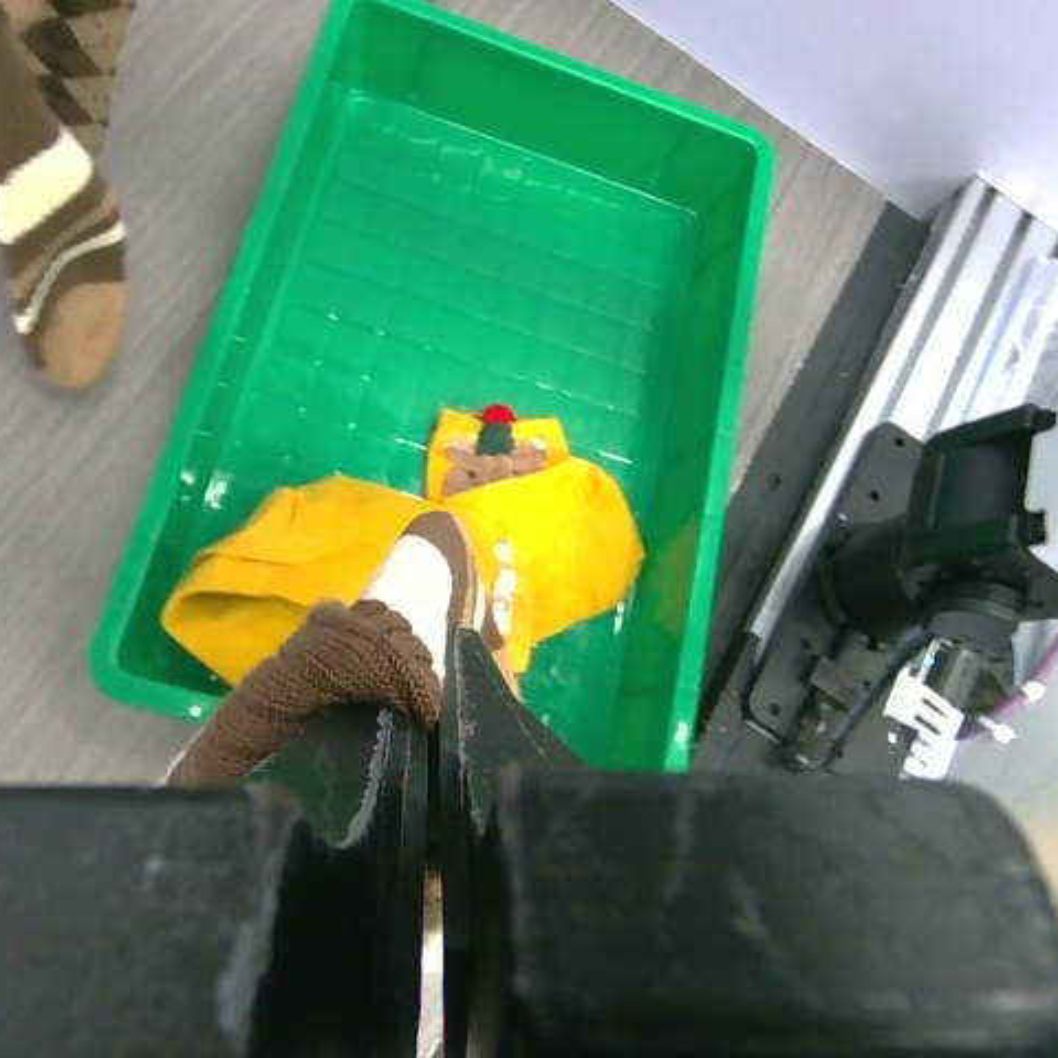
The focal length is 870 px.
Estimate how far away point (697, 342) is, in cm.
46.2
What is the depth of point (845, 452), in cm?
49.6
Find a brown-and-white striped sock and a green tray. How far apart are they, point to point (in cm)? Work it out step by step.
Brown-and-white striped sock: pixel (58, 221), depth ≈ 33.4 cm
Green tray: pixel (494, 221), depth ≈ 48.5 cm
Offset across the image ≈ 18.6 cm
Depth offset = 48.5 - 33.4 = 15.1 cm
Distance = √(offset across the image² + depth offset²) = √(18.6² + 15.1²) = 24.0 cm
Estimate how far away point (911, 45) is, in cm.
52.2
